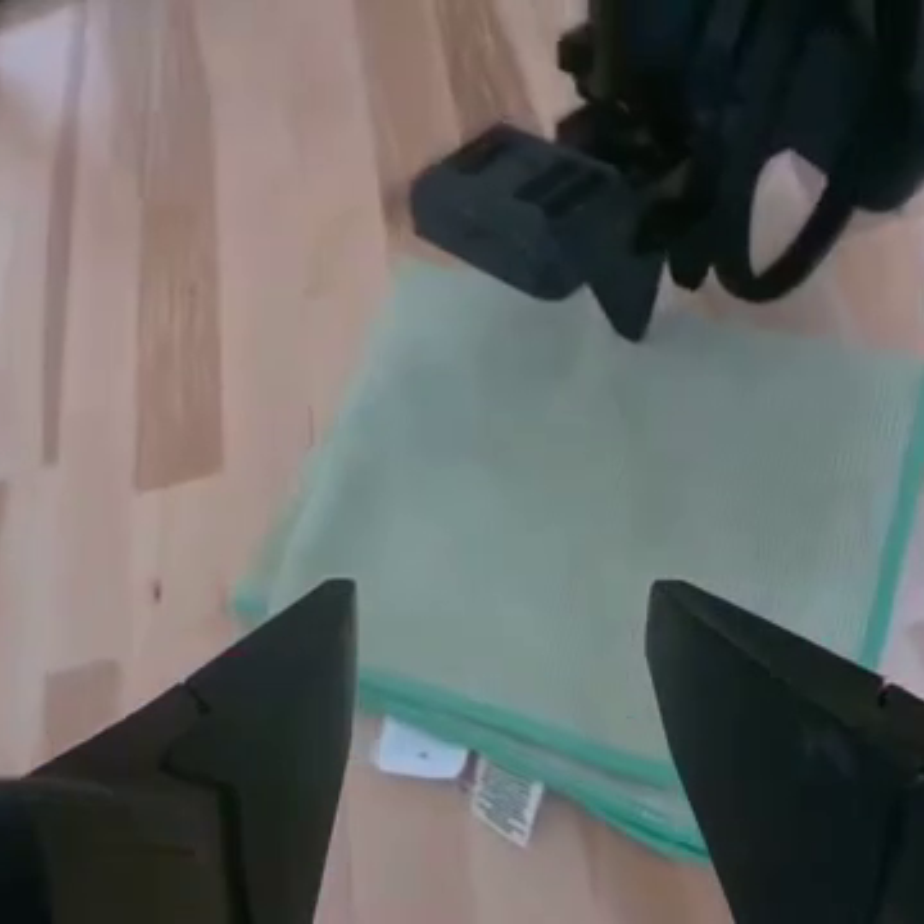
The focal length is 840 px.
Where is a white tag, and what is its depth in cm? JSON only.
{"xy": [509, 794], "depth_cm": 28.5}
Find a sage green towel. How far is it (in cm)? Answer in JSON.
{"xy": [560, 463], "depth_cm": 32.3}
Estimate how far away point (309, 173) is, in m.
0.42
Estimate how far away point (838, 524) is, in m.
0.28
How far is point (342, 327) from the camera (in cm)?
37.9
